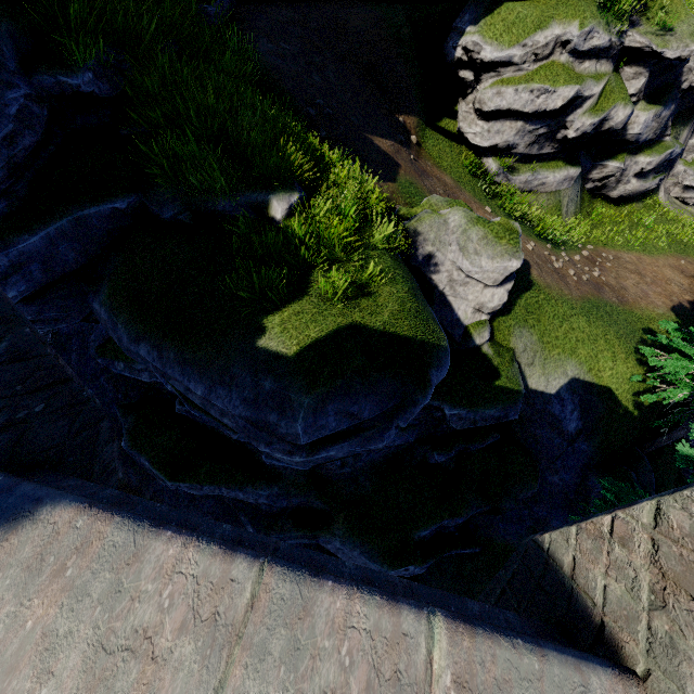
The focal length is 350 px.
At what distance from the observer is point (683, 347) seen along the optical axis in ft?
34.1

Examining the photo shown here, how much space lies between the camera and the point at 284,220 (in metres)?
6.54

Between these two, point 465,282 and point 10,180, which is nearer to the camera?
point 10,180

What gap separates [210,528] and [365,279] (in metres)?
5.46

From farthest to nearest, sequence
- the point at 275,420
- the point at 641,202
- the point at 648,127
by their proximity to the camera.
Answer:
the point at 641,202 > the point at 648,127 > the point at 275,420

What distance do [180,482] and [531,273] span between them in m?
12.9

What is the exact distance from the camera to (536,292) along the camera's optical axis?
38.8ft

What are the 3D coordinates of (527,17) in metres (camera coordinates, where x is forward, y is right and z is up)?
(11.66, 6.07, 11.06)

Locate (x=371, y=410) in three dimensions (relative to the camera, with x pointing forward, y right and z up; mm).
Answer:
(5605, 394, -1025)

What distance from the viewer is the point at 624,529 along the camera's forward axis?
4.59ft

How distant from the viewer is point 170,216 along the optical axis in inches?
250

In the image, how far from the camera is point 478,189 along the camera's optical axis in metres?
14.7

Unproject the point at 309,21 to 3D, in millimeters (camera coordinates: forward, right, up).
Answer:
(12211, -1316, 11467)

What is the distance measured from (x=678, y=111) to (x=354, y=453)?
25.8 meters

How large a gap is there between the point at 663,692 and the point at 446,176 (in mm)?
15332

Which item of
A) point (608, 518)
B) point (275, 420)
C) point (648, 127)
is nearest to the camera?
point (608, 518)

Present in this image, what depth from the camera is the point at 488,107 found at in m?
13.0

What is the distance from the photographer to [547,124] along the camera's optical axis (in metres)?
13.5

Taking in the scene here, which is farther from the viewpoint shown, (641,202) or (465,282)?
(641,202)

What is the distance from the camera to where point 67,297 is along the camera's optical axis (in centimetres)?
676

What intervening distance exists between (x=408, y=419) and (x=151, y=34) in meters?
8.68

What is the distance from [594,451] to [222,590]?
14610 millimetres

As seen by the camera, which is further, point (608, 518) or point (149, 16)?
point (149, 16)
